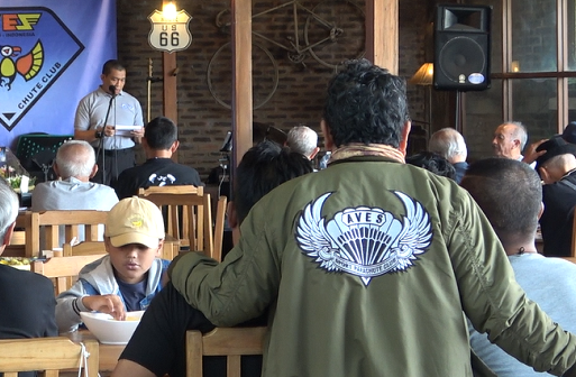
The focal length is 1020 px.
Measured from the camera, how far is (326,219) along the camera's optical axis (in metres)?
1.91

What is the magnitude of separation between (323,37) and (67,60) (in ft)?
10.6

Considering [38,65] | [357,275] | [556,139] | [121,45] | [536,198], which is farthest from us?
[121,45]

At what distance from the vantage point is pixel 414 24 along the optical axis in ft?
38.9

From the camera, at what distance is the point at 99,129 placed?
790 cm

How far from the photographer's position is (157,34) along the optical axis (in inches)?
380

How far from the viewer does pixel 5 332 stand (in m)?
2.15

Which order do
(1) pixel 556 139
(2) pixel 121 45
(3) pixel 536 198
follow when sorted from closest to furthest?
(3) pixel 536 198 < (1) pixel 556 139 < (2) pixel 121 45

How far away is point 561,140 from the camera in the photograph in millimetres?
5703

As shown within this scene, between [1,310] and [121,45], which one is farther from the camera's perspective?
[121,45]

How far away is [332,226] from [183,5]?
9.63 meters

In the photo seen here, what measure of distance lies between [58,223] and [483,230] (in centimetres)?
226

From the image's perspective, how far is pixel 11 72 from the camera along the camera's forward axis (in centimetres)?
938

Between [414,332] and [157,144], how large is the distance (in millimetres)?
4149

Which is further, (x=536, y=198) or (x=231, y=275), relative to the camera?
(x=536, y=198)

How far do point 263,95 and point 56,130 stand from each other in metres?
2.81

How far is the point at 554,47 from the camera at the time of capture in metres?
9.92

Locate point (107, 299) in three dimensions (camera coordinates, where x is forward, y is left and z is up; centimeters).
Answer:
(268, 48, -29)

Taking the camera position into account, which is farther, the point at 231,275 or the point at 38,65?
the point at 38,65

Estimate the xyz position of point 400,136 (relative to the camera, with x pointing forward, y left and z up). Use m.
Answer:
(2.11, -0.23, 0.11)

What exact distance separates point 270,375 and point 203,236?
3.09m

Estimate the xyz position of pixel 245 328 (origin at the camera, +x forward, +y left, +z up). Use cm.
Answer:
(205, 9, -28)

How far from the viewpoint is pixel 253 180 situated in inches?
96.0
